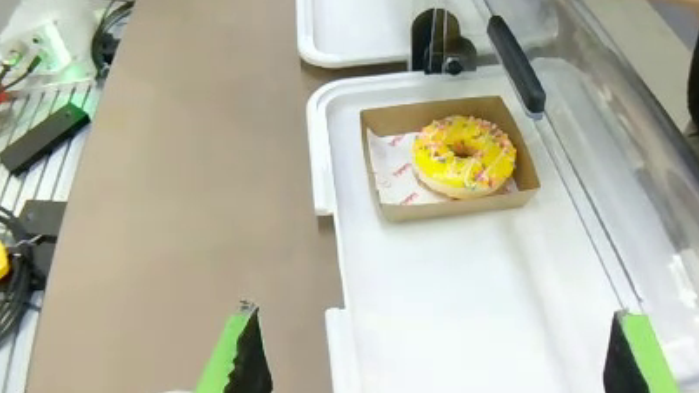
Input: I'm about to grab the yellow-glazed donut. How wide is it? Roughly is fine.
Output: approx. 4 inches
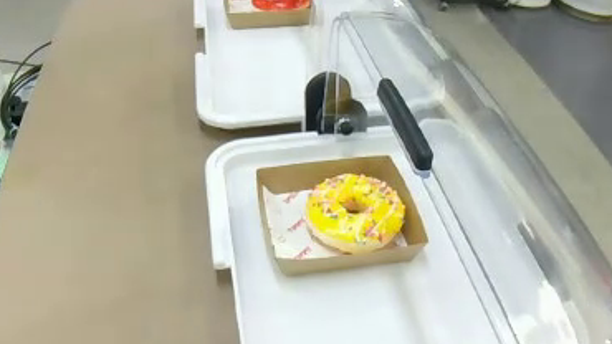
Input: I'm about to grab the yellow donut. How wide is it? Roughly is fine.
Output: approx. 4 inches
